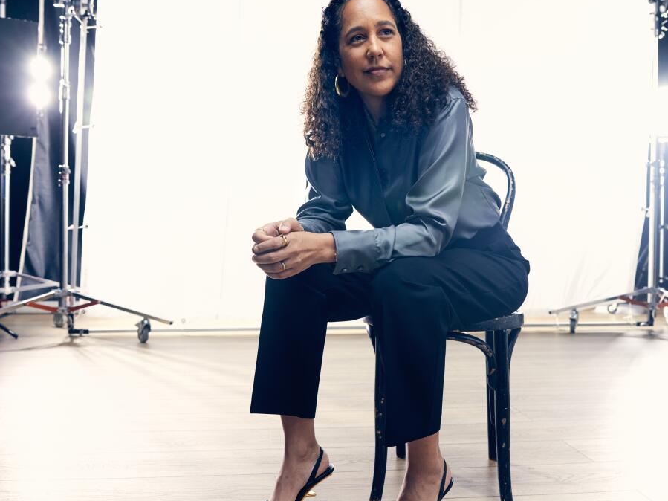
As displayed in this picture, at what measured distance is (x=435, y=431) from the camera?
1.32 m

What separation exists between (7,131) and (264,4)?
134 cm

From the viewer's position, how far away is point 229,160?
372 centimetres

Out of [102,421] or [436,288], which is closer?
[436,288]

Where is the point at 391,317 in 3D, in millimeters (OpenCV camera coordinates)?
(94, 109, 1303)

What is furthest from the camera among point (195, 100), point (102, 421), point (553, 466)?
point (195, 100)

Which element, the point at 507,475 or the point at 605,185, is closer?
the point at 507,475

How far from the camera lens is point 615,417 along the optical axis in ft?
7.04

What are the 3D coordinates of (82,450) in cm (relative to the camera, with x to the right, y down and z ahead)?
(-58, 46, 188)

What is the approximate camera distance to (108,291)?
147 inches

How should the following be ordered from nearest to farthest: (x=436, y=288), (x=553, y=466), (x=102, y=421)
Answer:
1. (x=436, y=288)
2. (x=553, y=466)
3. (x=102, y=421)

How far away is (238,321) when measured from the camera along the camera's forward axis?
435 cm

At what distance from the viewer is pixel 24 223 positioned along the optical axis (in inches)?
216

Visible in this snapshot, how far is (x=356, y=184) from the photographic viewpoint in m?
1.60

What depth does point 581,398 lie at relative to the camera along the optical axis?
93.7 inches

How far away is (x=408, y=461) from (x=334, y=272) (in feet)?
1.13

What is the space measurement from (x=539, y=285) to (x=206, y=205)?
1.64 metres

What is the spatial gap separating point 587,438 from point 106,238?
2.49 meters

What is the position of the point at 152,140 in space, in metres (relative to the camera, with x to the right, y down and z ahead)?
(-0.82, -0.50, 3.70)

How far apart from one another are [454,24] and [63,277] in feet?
6.95

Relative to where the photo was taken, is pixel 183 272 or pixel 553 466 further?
pixel 183 272

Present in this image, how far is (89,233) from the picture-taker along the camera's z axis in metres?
3.74

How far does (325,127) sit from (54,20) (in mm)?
3796
